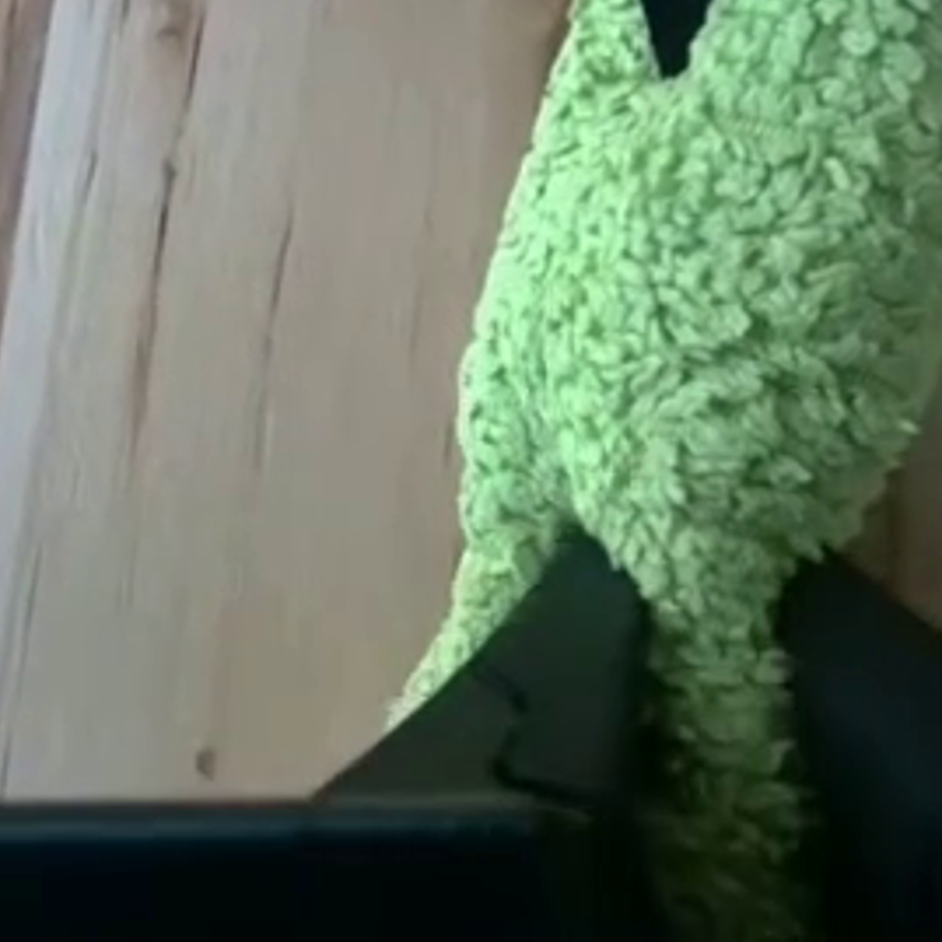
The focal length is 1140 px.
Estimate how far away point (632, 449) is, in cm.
8.7
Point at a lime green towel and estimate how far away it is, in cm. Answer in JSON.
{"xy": [761, 302], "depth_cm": 8.5}
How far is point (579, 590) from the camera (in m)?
0.087
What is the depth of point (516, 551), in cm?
9.4
